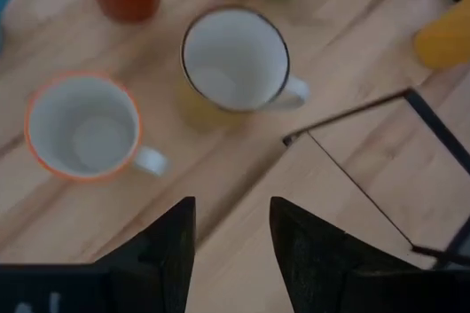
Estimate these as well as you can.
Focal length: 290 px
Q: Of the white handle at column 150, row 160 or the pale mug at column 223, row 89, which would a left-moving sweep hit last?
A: The white handle
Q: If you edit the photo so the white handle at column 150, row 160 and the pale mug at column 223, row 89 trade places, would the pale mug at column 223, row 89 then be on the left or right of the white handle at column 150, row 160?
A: Left
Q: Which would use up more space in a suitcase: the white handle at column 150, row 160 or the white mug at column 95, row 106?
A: The white mug
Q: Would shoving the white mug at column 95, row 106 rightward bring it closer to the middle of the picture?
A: Yes
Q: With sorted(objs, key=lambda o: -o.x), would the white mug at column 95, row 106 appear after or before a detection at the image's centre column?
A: After
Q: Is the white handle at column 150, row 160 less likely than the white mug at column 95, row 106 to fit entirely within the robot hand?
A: No
